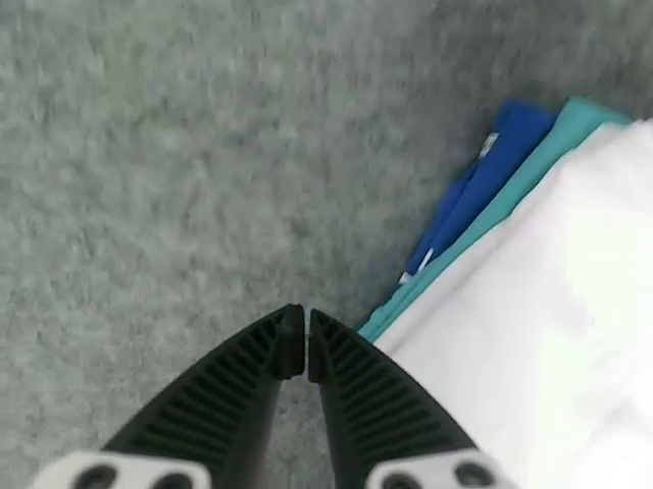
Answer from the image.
Q: What's the depth of the surface at (417,276) in this frame?
A: 217 millimeters.
Q: Next, the distance between the surface at (202,130) and the surface at (186,51).
A: 34 millimeters.
Q: Which object has the greater depth, the surface at (202,130) or the surface at (300,473)?
A: The surface at (300,473).
Q: Need to know the nearer one: the surface at (186,51) or the surface at (152,336).
A: The surface at (186,51).
Q: From where this photo was taken, how far away is the surface at (95,263)?
A: 230 millimeters.
Q: How far away from the viewer does the surface at (62,255) sit?
A: 228 millimeters.
Q: What's the spatial distance between the surface at (300,473) and the surface at (95,263)?
A: 161 millimeters.
Q: What distance separates the surface at (417,276) from the surface at (62,255)?
A: 173 millimeters.
